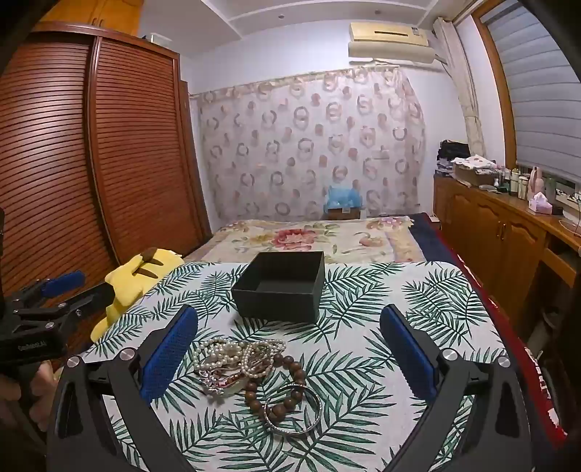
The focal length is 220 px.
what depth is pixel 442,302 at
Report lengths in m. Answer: 0.293
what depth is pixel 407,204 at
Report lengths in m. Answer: 2.007
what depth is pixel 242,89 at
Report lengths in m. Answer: 1.861
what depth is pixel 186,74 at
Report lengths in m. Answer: 1.851
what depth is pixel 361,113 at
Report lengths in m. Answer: 1.784
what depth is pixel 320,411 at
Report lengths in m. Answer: 0.171
